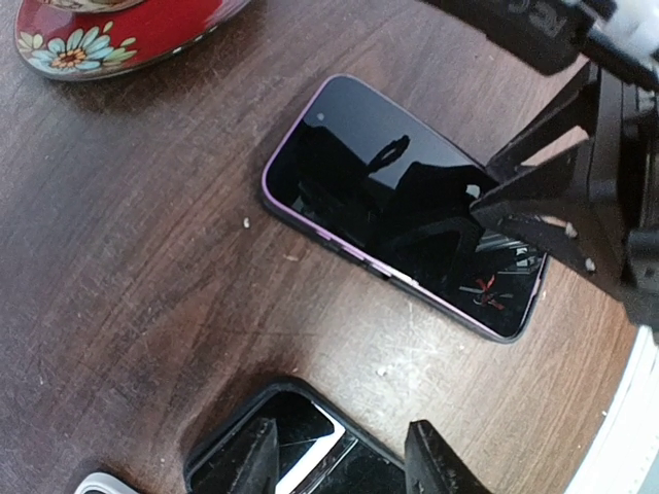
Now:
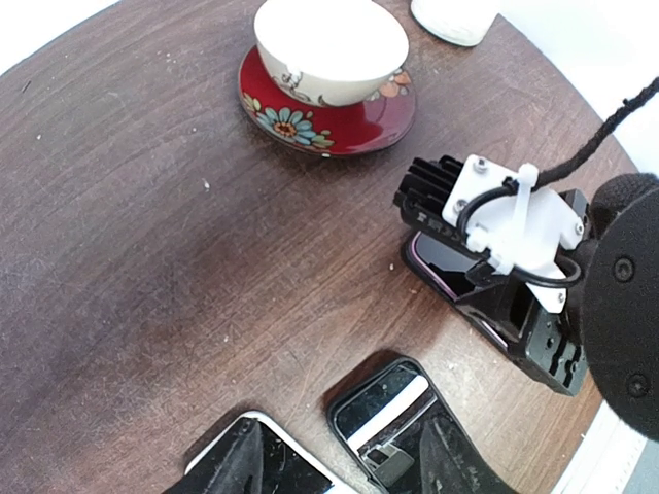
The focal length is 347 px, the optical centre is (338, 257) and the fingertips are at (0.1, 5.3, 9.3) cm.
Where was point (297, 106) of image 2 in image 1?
[93, 22]
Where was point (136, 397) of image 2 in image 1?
out of view
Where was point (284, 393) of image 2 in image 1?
[127, 446]
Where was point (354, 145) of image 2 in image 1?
[172, 43]
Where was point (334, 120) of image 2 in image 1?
[143, 22]
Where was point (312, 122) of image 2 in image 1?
[110, 35]
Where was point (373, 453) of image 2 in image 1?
out of view
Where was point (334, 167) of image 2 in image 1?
[144, 87]
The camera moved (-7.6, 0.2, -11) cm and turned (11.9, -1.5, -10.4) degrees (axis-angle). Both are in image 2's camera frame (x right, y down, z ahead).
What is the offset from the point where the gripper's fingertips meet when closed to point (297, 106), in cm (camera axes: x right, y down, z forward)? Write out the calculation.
Match in image 1: (93, 22)
Lens distortion: too large to triangulate
Depth by eye ~ 26.8 cm
Right of the camera ~ -3.5 cm
Down from the camera ~ -12.5 cm
From the fingertips = (right, down, depth) - fingertips = (-3.5, -12.5, 26.8) - (0.1, 5.3, 9.3) = (-3.6, -17.8, 17.5) cm
Between the fingers? no
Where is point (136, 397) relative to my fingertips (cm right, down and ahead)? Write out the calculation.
Match in image 1: out of view, so can't triangulate
Depth by eye ~ 19.4 cm
Right of the camera ~ -13.7 cm
Down from the camera ~ 9.5 cm
From the fingertips = (right, down, depth) - fingertips = (-13.7, 9.5, 19.4) - (0.1, 5.3, 9.3) = (-13.8, 4.2, 10.1) cm
Between the fingers? no
